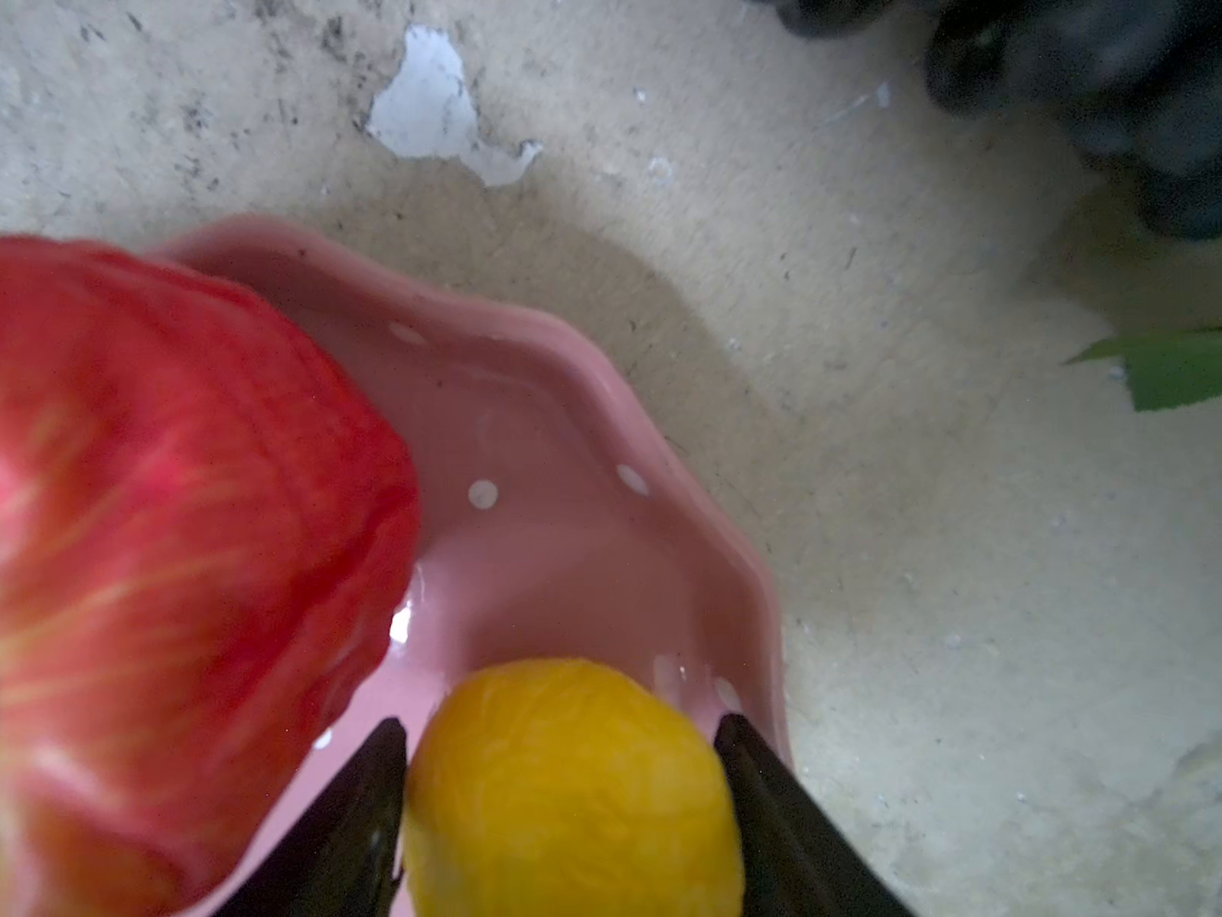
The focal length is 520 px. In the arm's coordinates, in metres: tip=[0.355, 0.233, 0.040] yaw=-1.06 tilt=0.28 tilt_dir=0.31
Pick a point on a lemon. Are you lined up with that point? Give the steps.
Lemon: pixel (573, 793)
Going straight down, the gripper lands at: (552, 660)
Gap right in the image ≈ 0.000 m
Gap up in the image ≈ 0.015 m (measured in the arm's xy plane; from this camera angle, the point appears below the landing spot)
Image right, in the arm's axes = (cos(yaw), sin(yaw)) = (cos(-1.06), sin(-1.06)) = (0.489, -0.872)
Image up, in the arm's axes = (-sin(yaw), cos(yaw)) = (0.872, 0.489)
Move = gap right * image right + gap up * image up = 0.000 * (0.489, -0.872) + 0.015 * (0.872, 0.489) = (0.013, 0.007) m
Target = tip + move = (0.355, 0.233) + (0.013, 0.007) = (0.368, 0.240) m
Distance to move = sqrt(0.013^2 + 0.007^2) = 0.015 m
Lined up (within 0.02 m)? 0.015 < 0.02, so yes
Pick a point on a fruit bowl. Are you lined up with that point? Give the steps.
Fruit bowl: pixel (618, 411)
Going straight down, the gripper lands at: (552, 660)
Gap right in the image ≈ 0.009 m
Gap up in the image ≈ 0.059 m
Image right, in the arm's axes = (cos(yaw), sin(yaw)) = (cos(-1.06), sin(-1.06)) = (0.489, -0.872)
Image up, in the arm's axes = (-sin(yaw), cos(yaw)) = (0.872, 0.489)
Move = gap right * image right + gap up * image up = 0.009 * (0.489, -0.872) + 0.059 * (0.872, 0.489) = (0.056, 0.021) m
Target = tip + move = (0.355, 0.233) + (0.056, 0.021) = (0.411, 0.254) m
Distance to move = sqrt(0.056^2 + 0.021^2) = 0.060 m
Lined up (within 0.02 m)? 0.060 >= 0.02, so no
